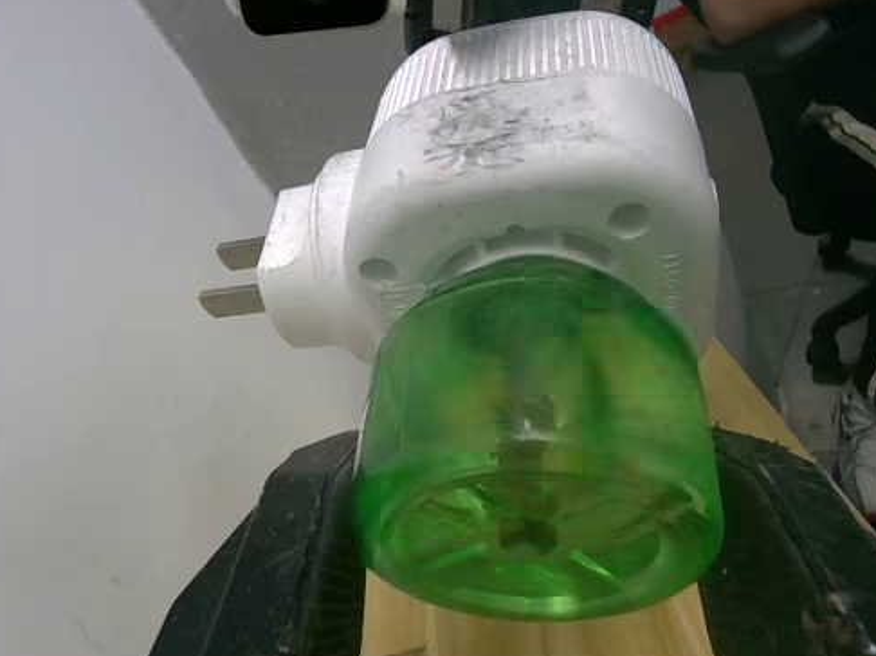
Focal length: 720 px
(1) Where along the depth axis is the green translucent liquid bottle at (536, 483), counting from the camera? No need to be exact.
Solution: Roughly 0.07 m from the viewpoint.
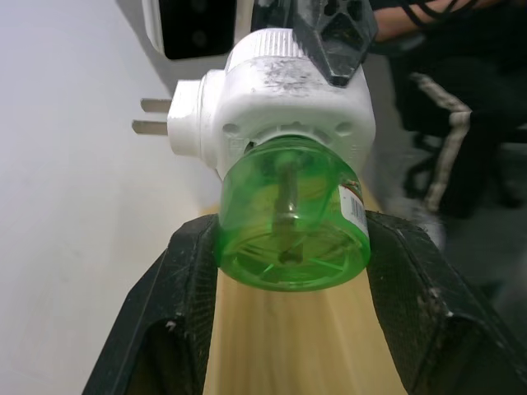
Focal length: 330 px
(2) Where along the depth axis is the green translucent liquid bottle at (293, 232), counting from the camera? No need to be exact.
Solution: Roughly 0.08 m from the viewpoint.
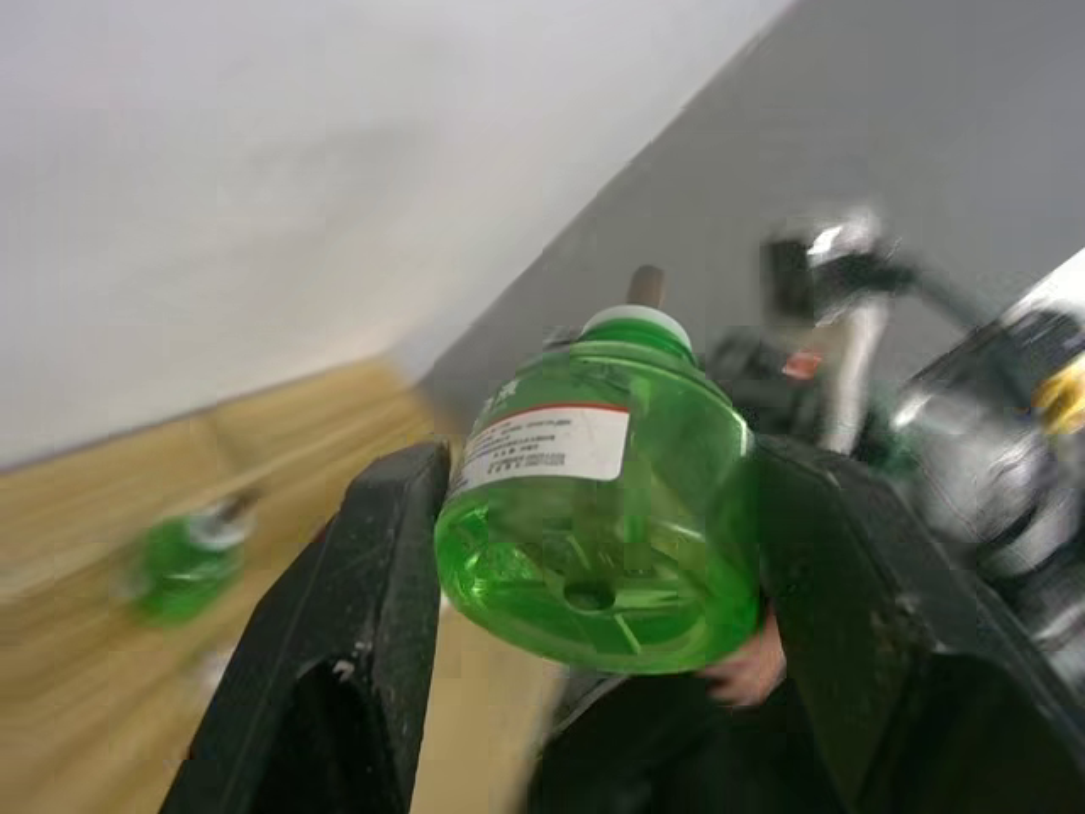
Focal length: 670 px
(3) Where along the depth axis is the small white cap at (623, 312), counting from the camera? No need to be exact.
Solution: Roughly 0.12 m from the viewpoint.
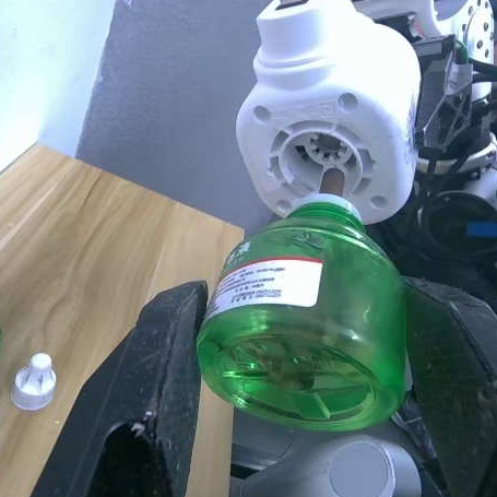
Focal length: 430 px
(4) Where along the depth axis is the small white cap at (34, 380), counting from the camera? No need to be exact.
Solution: Roughly 0.29 m from the viewpoint.
